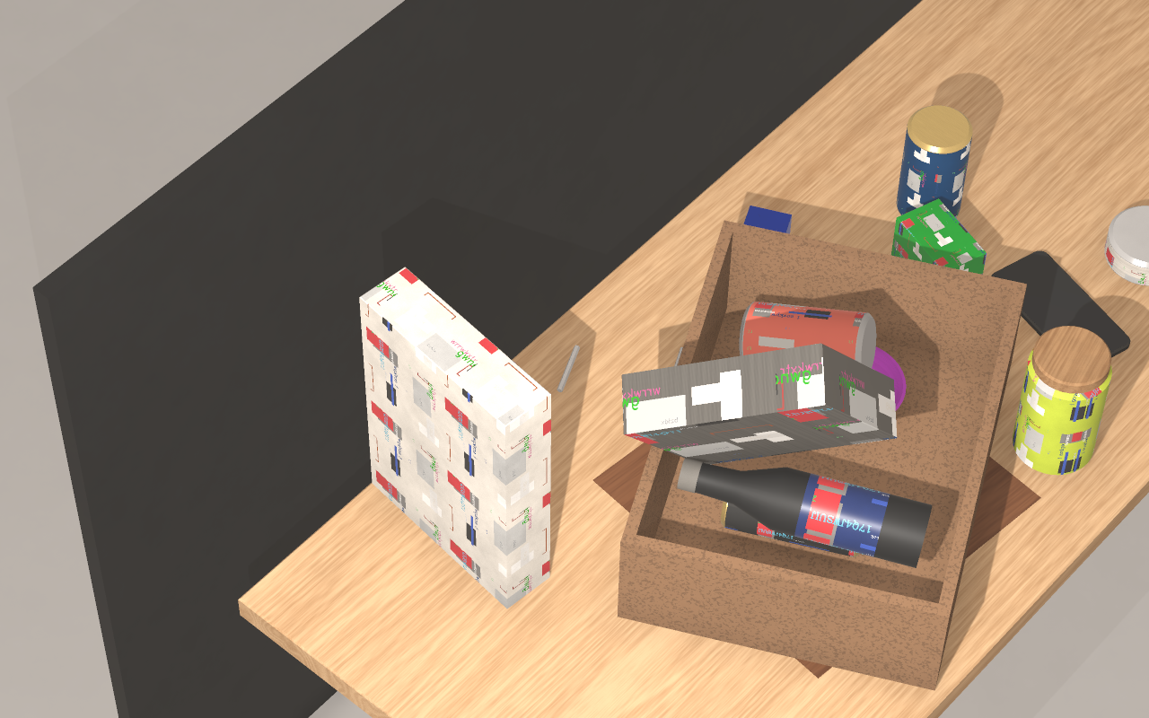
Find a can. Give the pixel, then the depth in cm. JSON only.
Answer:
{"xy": [807, 329], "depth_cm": 290.3}

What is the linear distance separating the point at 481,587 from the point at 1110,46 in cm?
98.0

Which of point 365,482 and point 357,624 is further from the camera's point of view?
point 365,482

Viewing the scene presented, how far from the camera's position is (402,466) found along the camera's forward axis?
2.811 metres

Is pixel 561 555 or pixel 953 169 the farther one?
pixel 953 169

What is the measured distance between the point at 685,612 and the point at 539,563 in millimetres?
143

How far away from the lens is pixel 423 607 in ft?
9.202

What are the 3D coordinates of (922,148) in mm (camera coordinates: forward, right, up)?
(3016, 348, 211)

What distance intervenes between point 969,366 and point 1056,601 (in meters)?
0.757

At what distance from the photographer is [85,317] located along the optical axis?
2.720m

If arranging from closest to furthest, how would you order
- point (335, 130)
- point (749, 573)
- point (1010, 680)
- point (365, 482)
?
point (749, 573), point (335, 130), point (365, 482), point (1010, 680)

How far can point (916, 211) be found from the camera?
3.033m

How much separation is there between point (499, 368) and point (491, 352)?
0.064 feet

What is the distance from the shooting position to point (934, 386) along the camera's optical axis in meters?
2.972

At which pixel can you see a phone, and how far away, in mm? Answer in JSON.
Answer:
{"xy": [1060, 301], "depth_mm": 3036}

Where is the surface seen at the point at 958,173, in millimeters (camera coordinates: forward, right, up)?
(3045, 388, 187)

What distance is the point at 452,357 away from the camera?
8.638 feet

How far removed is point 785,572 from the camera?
268.8 cm

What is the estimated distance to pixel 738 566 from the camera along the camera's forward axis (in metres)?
2.692
